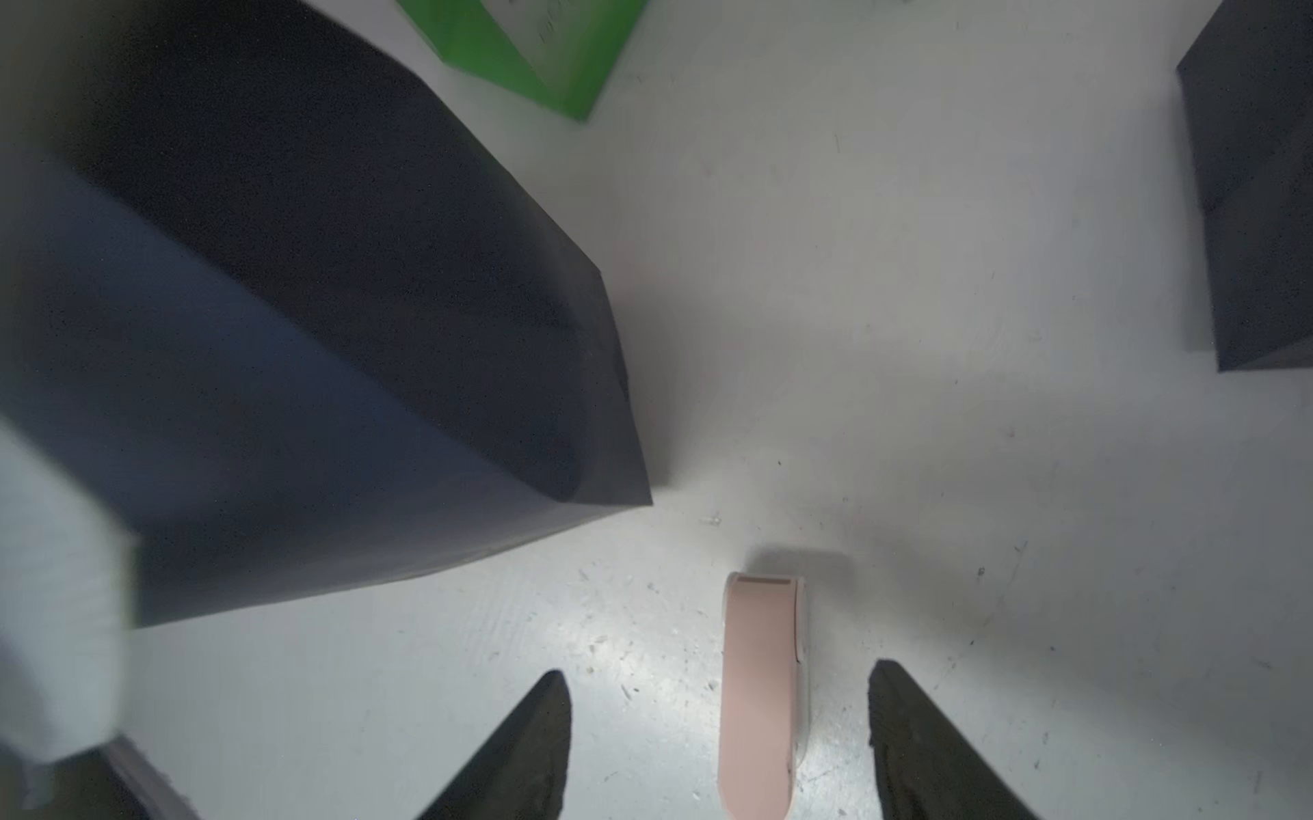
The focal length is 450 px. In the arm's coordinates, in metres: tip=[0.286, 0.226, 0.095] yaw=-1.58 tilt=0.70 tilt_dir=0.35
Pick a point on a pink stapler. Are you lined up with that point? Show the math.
Pink stapler: pixel (757, 681)
Going straight down, the gripper lands at: (745, 629)
Error right in the image ≈ 0.004 m
Error up in the image ≈ -0.014 m
Image right, in the arm's axes = (cos(yaw), sin(yaw)) = (cos(-1.58), sin(-1.58)) = (-0.009, -1.000)
Image up, in the arm's axes = (-sin(yaw), cos(yaw)) = (1.000, -0.009)
Move = error right × image right + error up × image up = 0.004 × (-0.009, -1.000) + (-0.014) × (1.000, -0.009) = (-0.014, -0.004) m
Target = tip + move = (0.286, 0.226) + (-0.014, -0.004) = (0.272, 0.222) m
Length of the move = √((-0.014)² + (-0.004)²) = 0.015 m
Lined up (within 0.02 m)? 0.015 < 0.02, so yes
